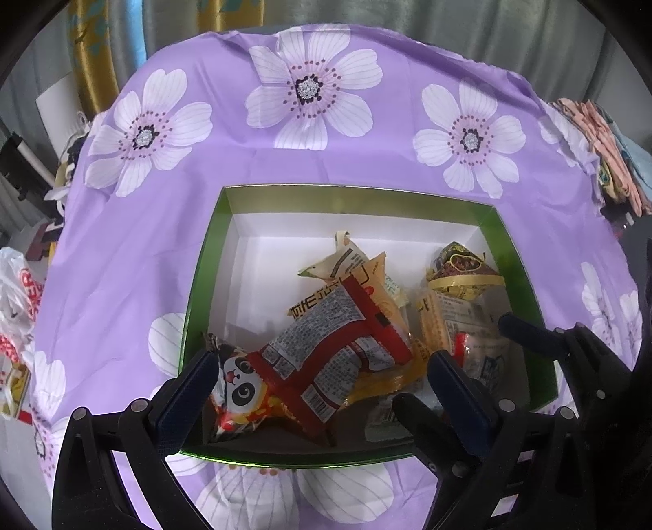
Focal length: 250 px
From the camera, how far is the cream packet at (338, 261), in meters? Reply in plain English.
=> Along the camera's viewing axis, the cream packet at (338, 261) is 0.192 m out.
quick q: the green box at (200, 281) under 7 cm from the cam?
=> No
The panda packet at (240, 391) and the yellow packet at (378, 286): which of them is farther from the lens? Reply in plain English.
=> In terms of distance to the camera, between the panda packet at (240, 391) and the yellow packet at (378, 286) the larger belongs to the yellow packet.
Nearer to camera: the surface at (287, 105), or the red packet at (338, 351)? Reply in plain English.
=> The surface at (287, 105) and the red packet at (338, 351) differ in depth, and the closer of them is the red packet at (338, 351).
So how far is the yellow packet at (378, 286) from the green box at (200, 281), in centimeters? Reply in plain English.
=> The real-world distance between the yellow packet at (378, 286) and the green box at (200, 281) is approximately 11.8 cm.
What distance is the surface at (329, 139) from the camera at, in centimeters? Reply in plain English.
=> The depth of the surface at (329, 139) is 37.6 cm.
